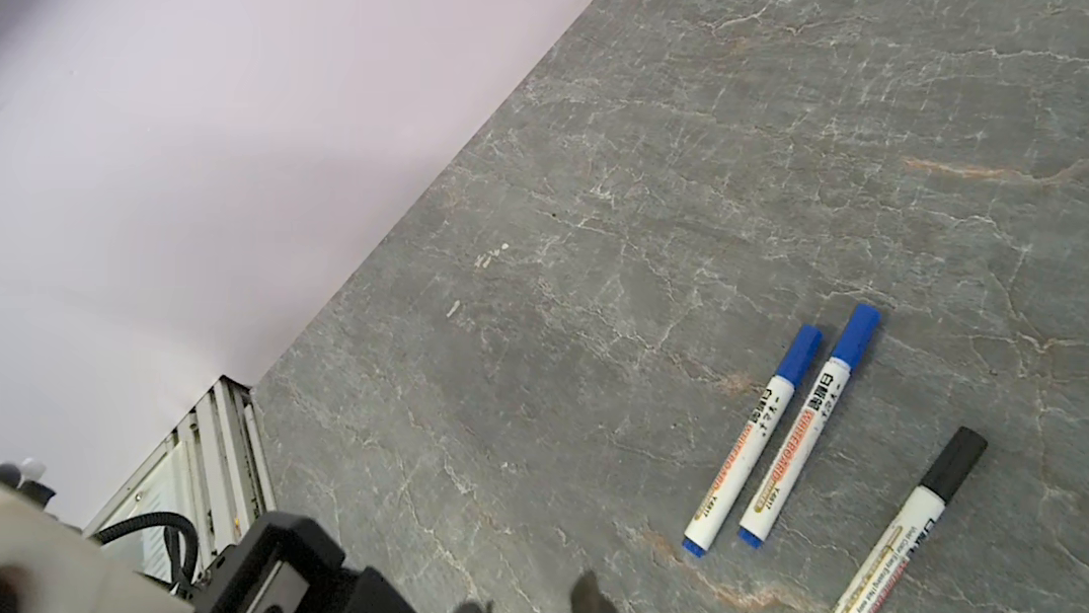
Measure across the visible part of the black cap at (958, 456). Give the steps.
True size ≈ 3.3 cm
Opposite edges: (934, 492), (975, 431)
Size in the image = sqrt((975 - 934)^2 + (492 - 431)^2) = 73 px
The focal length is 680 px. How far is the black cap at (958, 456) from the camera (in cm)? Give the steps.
Distance from the camera = focal length * true size / size in the image = 680 * 3.3 / 73 = 30.7 cm
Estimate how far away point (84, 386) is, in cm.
68.8
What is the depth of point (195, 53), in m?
0.609
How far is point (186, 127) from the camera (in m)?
0.629
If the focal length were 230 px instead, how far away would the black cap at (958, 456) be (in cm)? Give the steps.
Distance from the camera = focal length * true size / size in the image = 230 * 3.3 / 73 = 10.4 cm
